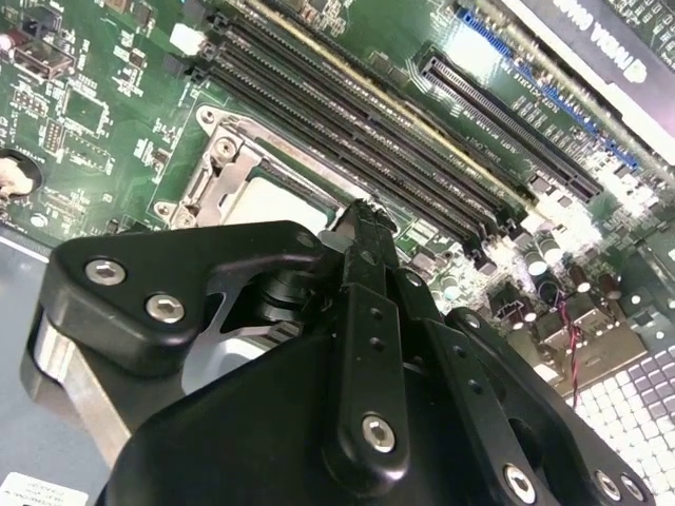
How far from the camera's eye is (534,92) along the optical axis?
154mm

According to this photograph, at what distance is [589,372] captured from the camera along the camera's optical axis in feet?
0.66

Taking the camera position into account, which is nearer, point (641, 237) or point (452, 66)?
point (452, 66)

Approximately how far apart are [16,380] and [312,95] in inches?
6.89

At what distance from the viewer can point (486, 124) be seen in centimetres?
15.5

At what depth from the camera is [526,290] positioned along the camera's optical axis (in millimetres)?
212

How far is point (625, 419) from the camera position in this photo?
178mm

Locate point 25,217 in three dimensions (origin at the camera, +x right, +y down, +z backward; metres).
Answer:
(-0.159, -0.017, -0.213)

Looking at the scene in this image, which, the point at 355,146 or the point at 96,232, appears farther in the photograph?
the point at 96,232

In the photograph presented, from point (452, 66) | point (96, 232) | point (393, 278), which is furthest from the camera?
point (96, 232)

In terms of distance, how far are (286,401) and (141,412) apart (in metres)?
0.02

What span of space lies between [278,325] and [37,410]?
14.0 cm

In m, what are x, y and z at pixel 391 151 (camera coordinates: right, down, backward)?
(0.023, -0.041, -0.172)

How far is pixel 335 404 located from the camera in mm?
66

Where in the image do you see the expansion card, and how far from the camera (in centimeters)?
[601,43], 8.3 centimeters

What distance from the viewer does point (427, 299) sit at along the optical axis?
118mm

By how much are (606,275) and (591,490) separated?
0.516 feet

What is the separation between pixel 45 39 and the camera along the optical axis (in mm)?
157
